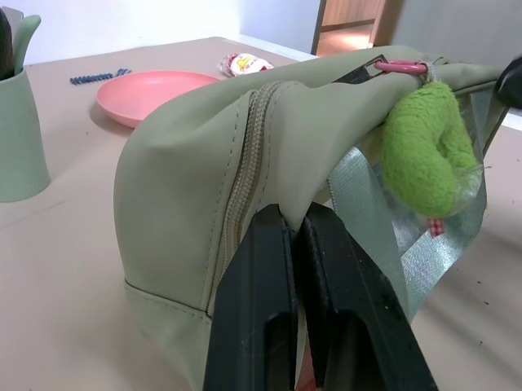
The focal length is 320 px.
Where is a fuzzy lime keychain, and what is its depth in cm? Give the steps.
Pixel: (432, 170)
Opposite edges: (405, 97), (448, 215)
Apparent size = √((448 - 405)² + (215 - 97)²) = 126 px
Actual size ≈ 4.4 cm
Depth = focal length · actual size / apparent size = 320 · 4.4 / 126 = 11.2 cm
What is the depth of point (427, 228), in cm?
15.1
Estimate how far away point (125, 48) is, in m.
0.690
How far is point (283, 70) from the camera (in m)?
0.143
